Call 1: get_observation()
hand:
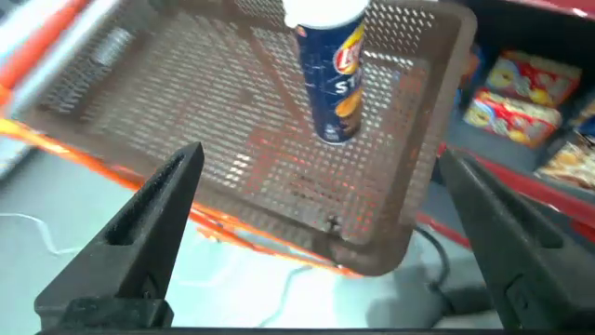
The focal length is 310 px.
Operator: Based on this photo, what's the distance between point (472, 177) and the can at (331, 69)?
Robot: I'd say 21.5 cm.
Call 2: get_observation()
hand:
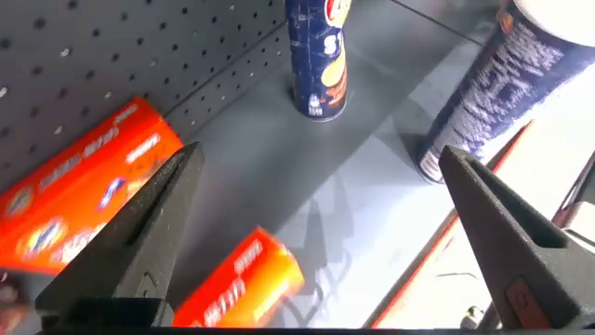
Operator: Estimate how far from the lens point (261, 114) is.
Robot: It's roughly 38.3 cm from the lens.
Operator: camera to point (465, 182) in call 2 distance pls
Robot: I'd estimate 10.7 cm.
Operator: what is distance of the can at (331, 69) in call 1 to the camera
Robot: That's 29.2 cm.
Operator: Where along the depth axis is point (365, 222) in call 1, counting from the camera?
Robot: Close to 37.4 cm.
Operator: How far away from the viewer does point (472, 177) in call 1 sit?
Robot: 10.4 cm, roughly.
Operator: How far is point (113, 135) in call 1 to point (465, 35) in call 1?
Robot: Somewhere around 51.1 cm.
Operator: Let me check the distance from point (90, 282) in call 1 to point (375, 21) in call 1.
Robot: Close to 44.3 cm.
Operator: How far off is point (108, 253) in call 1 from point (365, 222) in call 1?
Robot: I get 32.8 cm.
